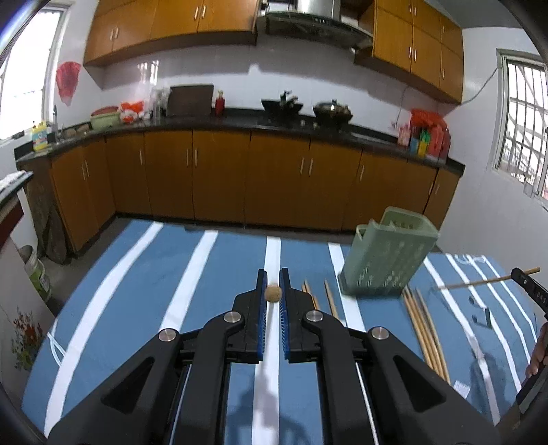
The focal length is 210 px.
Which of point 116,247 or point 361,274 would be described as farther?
point 116,247

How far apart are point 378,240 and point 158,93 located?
1.995 metres

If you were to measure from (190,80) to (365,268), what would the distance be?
6.501 feet

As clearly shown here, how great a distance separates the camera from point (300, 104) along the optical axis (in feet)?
4.411

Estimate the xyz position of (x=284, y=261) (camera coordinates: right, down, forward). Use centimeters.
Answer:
(2.0, 7.3, 39.3)

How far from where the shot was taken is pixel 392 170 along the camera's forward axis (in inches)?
54.80

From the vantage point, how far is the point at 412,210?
1.575m

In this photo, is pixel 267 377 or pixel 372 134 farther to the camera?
pixel 372 134

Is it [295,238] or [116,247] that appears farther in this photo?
[295,238]

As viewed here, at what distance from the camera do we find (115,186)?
1.344 m

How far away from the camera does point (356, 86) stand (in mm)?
1551

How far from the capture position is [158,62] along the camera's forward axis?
1.329 m

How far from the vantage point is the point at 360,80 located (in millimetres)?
1517

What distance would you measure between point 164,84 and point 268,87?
97.7 centimetres

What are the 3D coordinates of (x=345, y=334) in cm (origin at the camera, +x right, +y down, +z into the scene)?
(2.5, 3.8, 6.2)

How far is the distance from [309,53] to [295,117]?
69.8 cm

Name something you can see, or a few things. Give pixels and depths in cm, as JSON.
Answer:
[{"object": "blue striped tablecloth", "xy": [137, 291], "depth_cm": 27.2}, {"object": "green holder", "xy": [389, 258], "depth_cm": 28.5}]

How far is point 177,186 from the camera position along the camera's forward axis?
4.573 ft
